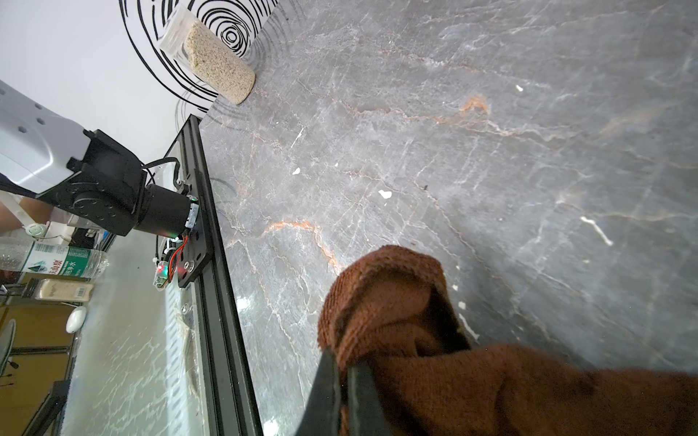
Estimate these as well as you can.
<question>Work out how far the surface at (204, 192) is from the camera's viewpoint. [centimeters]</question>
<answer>39.4</answer>
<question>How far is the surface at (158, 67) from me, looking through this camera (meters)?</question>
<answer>0.498</answer>
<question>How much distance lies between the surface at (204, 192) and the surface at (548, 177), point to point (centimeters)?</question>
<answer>42.5</answer>
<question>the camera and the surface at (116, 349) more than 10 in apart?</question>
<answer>Yes</answer>
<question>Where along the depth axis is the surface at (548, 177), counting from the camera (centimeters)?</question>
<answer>13.2</answer>
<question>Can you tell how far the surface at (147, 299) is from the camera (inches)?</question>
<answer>15.4</answer>
